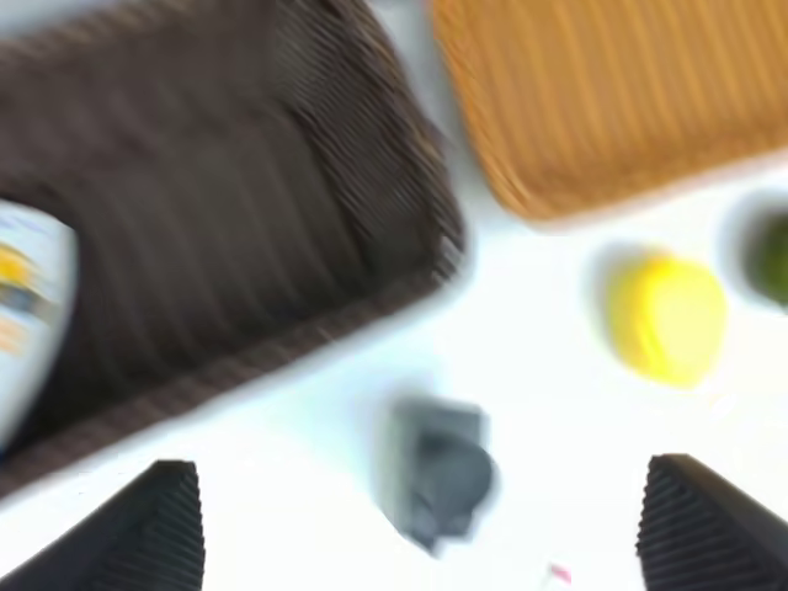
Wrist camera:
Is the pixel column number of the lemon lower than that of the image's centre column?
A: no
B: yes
A
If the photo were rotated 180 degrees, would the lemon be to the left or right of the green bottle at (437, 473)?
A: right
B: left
B
